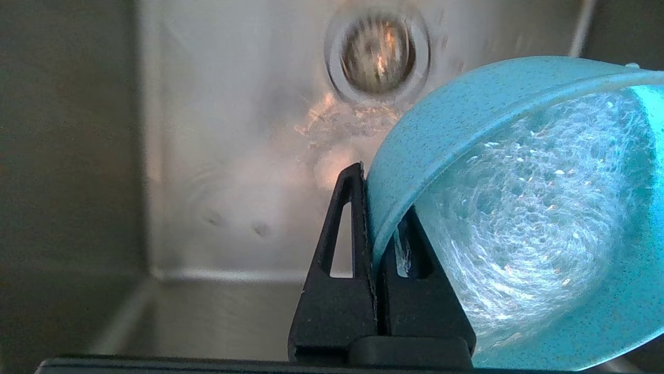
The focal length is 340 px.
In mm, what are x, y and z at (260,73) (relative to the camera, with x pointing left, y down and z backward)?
(79, -125, -358)

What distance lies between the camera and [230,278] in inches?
15.84

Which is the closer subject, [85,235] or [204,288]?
[85,235]

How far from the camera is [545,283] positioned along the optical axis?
0.469 feet

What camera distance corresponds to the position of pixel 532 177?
0.447ft

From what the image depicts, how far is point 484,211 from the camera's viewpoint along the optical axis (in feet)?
0.467

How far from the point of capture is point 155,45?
1.080 feet

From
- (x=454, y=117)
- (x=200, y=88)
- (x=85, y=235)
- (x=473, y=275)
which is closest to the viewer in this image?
(x=454, y=117)

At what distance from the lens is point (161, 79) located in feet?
1.108

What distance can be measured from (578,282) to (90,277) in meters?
0.326

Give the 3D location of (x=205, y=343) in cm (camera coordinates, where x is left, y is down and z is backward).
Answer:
(12.3, 14.3, -31.8)

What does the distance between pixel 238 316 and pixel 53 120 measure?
0.240m

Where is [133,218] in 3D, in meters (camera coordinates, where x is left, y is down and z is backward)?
(0.204, 0.027, -0.339)

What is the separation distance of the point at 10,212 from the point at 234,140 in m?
0.206

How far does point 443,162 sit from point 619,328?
10.6 centimetres

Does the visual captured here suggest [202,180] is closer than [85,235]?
No

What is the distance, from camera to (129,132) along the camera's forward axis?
31.6 centimetres

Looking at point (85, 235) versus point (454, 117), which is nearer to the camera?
point (454, 117)

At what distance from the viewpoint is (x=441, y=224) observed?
14.5 cm

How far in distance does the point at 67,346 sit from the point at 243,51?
296mm

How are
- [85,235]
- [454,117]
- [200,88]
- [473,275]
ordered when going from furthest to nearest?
1. [200,88]
2. [85,235]
3. [473,275]
4. [454,117]

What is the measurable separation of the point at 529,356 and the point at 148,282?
0.372 m

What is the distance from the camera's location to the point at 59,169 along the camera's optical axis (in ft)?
0.738
